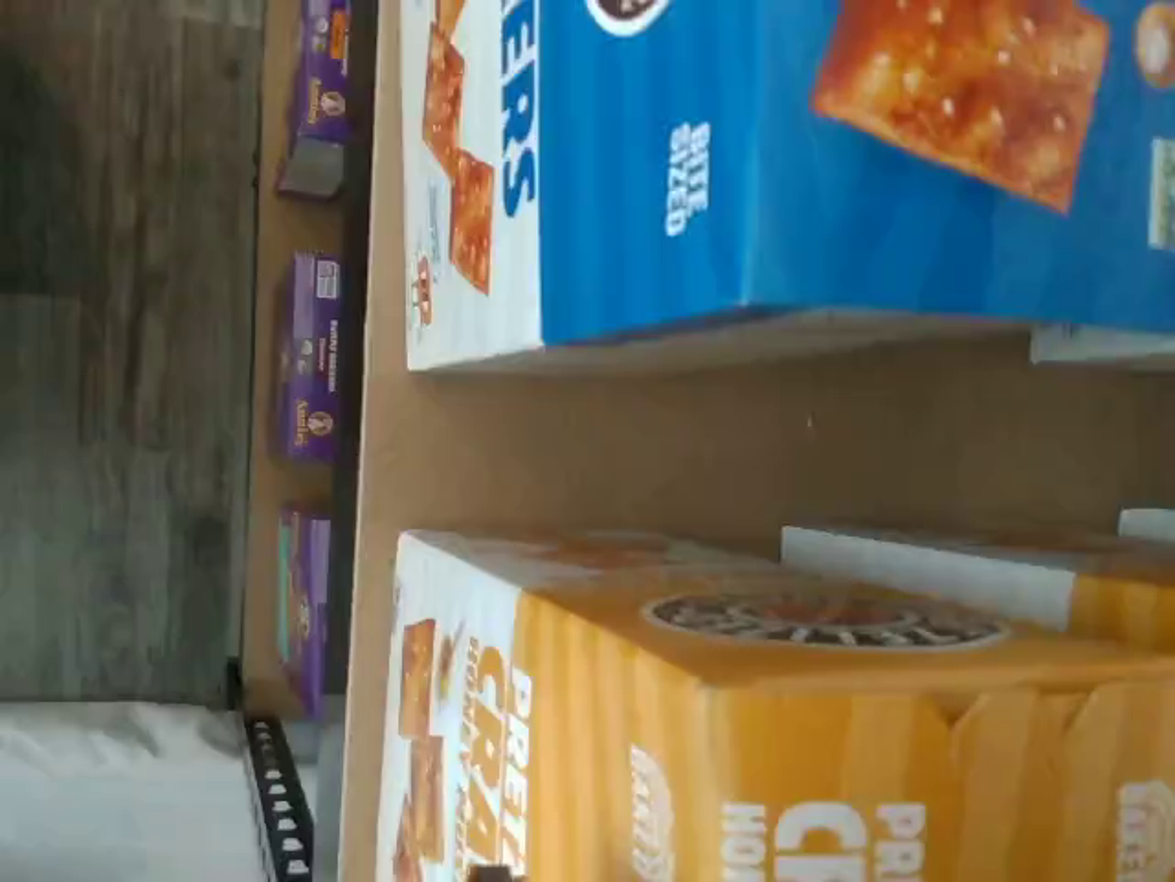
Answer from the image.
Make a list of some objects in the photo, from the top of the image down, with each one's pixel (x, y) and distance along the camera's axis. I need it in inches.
purple box: [318, 125]; 29.5 in
blue cracker box: [579, 171]; 7.0 in
purple box: [305, 427]; 29.6 in
purple box: [303, 535]; 31.1 in
yellow cracker box: [1117, 588]; 9.1 in
yellow cracker box: [615, 708]; 5.8 in

